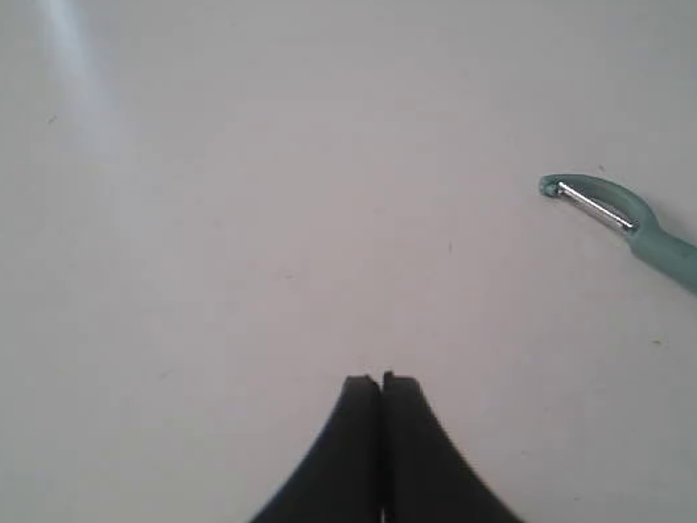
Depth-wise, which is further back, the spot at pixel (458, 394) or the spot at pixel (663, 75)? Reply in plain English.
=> The spot at pixel (663, 75) is the farther one.
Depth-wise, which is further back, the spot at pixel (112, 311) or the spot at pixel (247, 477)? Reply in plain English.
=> The spot at pixel (112, 311) is the farther one.
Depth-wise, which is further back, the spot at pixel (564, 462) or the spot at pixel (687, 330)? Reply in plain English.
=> The spot at pixel (687, 330) is the farther one.
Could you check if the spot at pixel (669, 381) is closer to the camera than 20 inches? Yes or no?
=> Yes
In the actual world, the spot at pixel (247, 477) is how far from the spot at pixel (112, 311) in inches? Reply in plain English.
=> 4.5 inches or so.
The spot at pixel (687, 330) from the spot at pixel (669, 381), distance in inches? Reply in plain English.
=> The distance is about 1.3 inches.
